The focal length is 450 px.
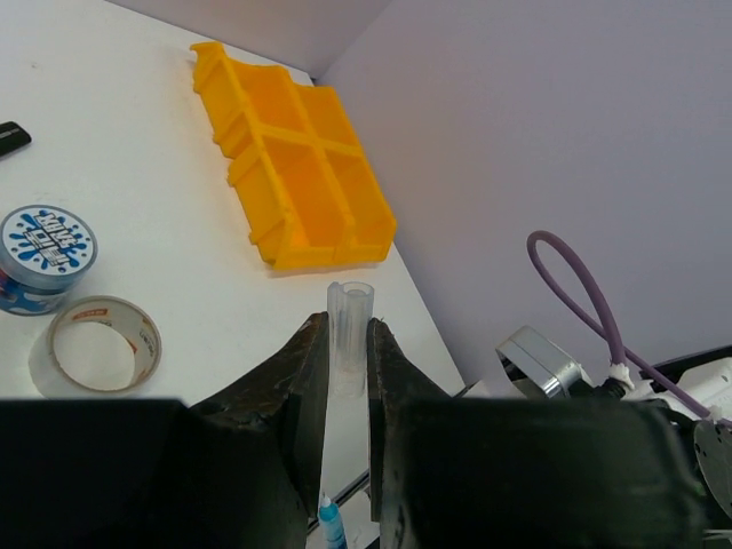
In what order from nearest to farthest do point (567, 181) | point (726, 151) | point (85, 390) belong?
point (85, 390) < point (726, 151) < point (567, 181)

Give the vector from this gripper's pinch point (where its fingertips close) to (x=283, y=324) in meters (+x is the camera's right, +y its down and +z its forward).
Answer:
(-0.097, 0.040, 0.409)

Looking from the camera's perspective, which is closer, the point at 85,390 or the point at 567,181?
the point at 85,390

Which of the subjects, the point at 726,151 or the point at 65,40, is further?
the point at 726,151

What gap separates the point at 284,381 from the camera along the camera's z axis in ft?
0.297

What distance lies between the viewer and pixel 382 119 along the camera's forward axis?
2.885 feet

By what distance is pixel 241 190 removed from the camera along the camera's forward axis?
0.596 m

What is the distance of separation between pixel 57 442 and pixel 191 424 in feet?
0.034

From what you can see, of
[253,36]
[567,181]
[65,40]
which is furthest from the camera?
[253,36]

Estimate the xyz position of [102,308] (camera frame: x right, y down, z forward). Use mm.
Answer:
(-224, 25, 379)

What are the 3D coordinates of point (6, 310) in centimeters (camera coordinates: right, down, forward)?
(-28.5, 2.5, 35.1)

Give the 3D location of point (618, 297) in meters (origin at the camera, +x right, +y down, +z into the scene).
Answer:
(0.387, 0.030, 0.684)

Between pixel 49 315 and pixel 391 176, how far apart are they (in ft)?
2.110

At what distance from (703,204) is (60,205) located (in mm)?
774

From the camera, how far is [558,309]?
736 mm

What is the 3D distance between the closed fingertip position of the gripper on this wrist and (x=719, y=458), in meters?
0.238

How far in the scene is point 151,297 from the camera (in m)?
0.447

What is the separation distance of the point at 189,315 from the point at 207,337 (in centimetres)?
3.1

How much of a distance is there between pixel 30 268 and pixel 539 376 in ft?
1.125

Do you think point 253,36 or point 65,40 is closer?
point 65,40

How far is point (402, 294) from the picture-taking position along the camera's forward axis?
31.21 inches

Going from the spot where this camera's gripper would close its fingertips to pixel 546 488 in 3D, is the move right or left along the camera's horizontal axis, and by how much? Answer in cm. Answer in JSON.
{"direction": "right", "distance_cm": 1.8}

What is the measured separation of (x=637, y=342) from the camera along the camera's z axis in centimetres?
67.7

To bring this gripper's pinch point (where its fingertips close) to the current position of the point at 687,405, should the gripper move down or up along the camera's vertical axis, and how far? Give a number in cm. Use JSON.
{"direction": "down", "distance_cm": 8.7}

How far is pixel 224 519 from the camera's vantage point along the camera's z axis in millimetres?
51

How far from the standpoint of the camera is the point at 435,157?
0.826 m
